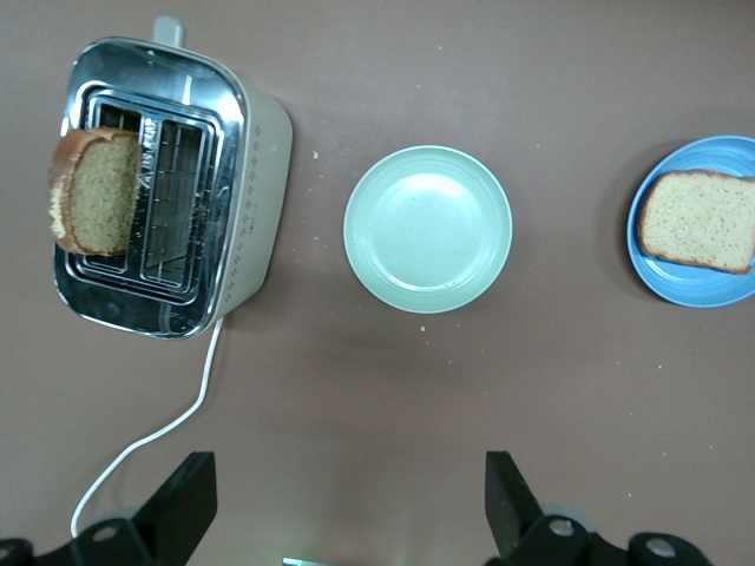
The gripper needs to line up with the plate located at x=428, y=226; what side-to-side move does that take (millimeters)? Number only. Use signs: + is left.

-67

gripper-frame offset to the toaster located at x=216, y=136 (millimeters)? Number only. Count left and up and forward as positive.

+125, +168, +225

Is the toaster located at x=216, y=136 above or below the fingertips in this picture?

above

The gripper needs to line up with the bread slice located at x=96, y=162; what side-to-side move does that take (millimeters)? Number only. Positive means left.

+215

